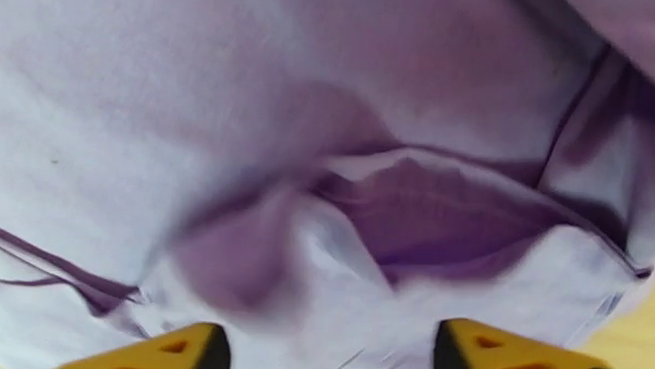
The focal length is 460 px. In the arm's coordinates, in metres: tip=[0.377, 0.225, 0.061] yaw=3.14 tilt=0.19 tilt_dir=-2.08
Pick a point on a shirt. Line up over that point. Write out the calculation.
Shirt: pixel (201, 24)
Going straight down, the gripper lands at: (319, 237)
Offset right in the image ~ -0.030 m
Offset up in the image ~ 0.062 m
Image right, in the arm's axes = (cos(yaw), sin(yaw)) = (cos(3.14), sin(3.14)) = (-1.000, 0.002)
Image up, in the arm's axes = (-sin(yaw), cos(yaw)) = (-0.002, -1.000)
Move = offset right * image right + offset up * image up = -0.030 * (-1.000, 0.002) + 0.062 * (-0.002, -1.000) = (0.030, -0.062) m
Target = tip + move = (0.377, 0.225) + (0.030, -0.062) = (0.407, 0.163) m
Length of the move = sqrt(0.030**2 + (-0.062)**2) = 0.069 m
Lined up before moving (within 0.02 m)? 0.069 >= 0.02, so no
